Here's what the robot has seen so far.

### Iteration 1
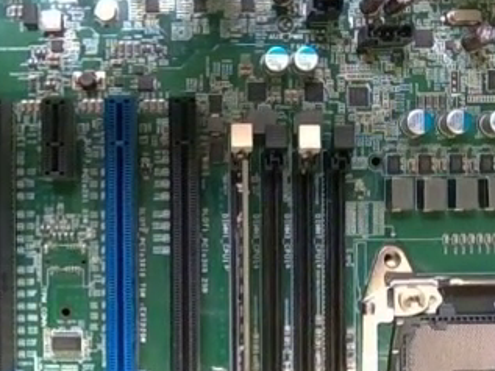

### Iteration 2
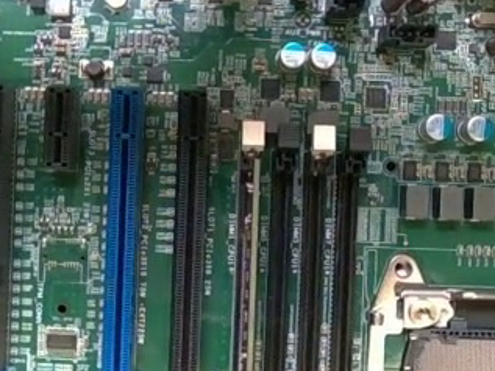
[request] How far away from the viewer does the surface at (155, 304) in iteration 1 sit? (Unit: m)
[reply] Roughly 0.201m
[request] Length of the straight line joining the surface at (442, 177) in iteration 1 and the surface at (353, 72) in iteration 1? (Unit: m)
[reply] Roughly 0.045m
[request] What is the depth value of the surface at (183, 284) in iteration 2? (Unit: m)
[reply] Roughly 0.191m
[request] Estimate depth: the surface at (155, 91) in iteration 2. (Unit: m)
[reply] Roughly 0.194m
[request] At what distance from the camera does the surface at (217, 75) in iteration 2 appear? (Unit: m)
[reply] Roughly 0.195m
